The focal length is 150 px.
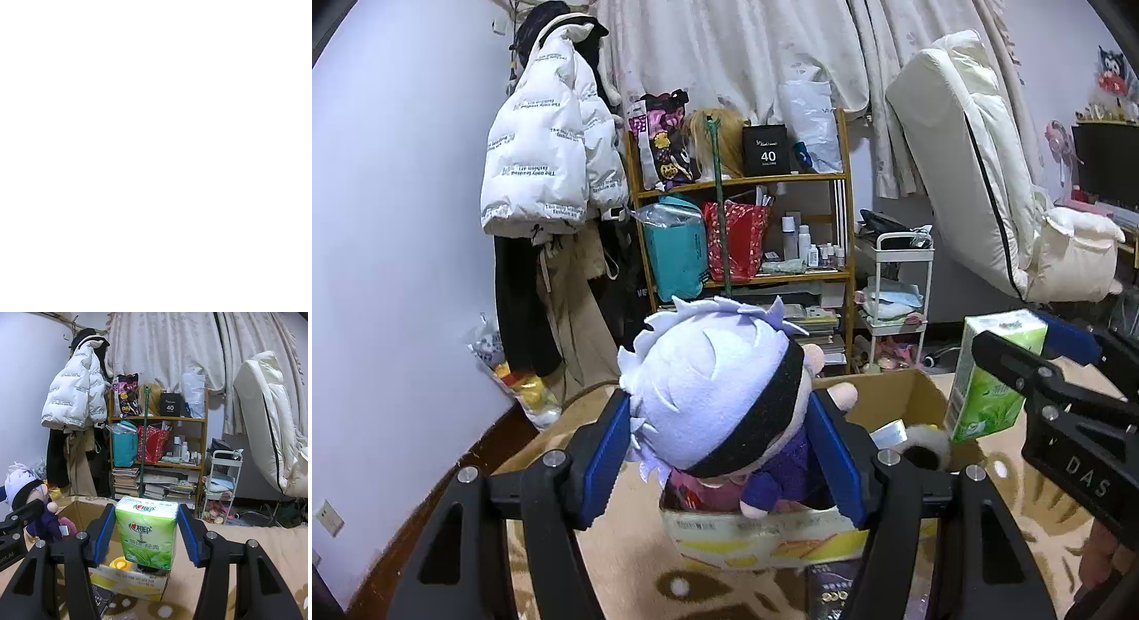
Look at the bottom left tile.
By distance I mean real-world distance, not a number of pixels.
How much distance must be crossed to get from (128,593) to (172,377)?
1.208m

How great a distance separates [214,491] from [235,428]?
53.0cm

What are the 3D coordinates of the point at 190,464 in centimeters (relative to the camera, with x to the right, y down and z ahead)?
(26.5, -1.2, 102.9)

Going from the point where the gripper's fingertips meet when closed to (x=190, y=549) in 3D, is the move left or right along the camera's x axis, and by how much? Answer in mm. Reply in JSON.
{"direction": "right", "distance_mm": 29}

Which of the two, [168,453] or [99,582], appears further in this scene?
[168,453]

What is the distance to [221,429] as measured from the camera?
3.714 feet

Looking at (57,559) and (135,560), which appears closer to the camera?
(57,559)

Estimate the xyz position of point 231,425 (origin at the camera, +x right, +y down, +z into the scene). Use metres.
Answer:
(0.613, -0.316, 1.002)

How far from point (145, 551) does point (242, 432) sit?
112.6cm

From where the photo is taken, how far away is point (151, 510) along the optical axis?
11.1 centimetres

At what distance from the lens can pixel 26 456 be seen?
0.845 meters

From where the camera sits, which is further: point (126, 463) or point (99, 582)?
point (126, 463)

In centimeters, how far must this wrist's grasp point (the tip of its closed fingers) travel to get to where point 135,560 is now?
6.2

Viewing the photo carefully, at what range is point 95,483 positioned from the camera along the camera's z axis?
1179mm

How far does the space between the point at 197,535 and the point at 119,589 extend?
0.225m

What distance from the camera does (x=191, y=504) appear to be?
1.088 metres

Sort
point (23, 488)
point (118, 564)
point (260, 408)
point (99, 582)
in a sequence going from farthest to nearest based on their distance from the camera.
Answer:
point (260, 408), point (118, 564), point (99, 582), point (23, 488)

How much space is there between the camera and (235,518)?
1.043 metres

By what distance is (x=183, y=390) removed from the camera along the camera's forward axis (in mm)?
925

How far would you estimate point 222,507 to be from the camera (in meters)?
1.151

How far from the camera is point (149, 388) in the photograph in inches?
37.37

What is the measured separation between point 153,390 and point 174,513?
1017 mm

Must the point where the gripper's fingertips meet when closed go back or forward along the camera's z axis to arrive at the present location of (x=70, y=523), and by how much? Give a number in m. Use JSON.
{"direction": "forward", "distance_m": 0.103}

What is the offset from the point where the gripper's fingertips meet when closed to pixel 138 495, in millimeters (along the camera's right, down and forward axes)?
(-116, 195, 1007)

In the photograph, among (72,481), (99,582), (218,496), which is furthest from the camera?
(72,481)

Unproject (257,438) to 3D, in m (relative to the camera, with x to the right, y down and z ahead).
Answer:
(0.623, -0.168, 0.708)

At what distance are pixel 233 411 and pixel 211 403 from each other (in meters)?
0.211
